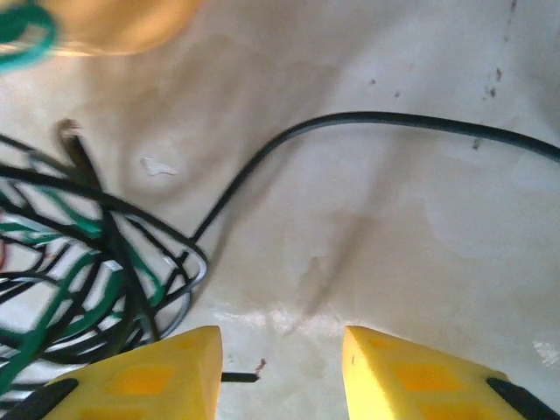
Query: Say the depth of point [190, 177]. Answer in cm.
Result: The estimated depth of point [190, 177] from the camera is 13.1 cm.
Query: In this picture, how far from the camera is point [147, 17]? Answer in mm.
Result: The estimated depth of point [147, 17] from the camera is 127 mm.
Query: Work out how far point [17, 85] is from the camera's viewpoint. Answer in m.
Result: In this image, the depth of point [17, 85] is roughly 0.162 m.
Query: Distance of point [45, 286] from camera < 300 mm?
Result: Yes.
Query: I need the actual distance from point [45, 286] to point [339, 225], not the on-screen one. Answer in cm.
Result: The straight-line distance between point [45, 286] and point [339, 225] is 15.9 cm.
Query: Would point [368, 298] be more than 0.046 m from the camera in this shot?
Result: Yes.
